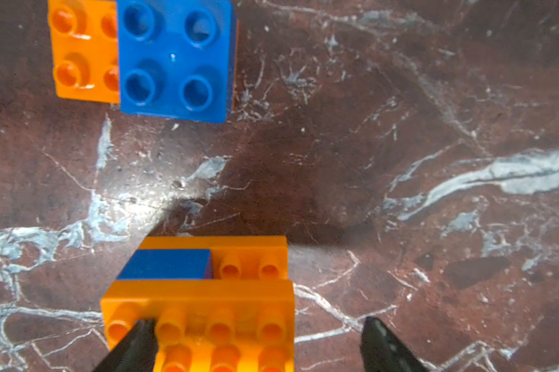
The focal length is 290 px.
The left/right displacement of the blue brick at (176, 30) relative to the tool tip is 0.02 m left.
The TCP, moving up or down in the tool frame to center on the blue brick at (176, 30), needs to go 0.08 m up.
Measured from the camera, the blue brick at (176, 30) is 0.08 m away.
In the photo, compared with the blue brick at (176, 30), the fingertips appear lower.
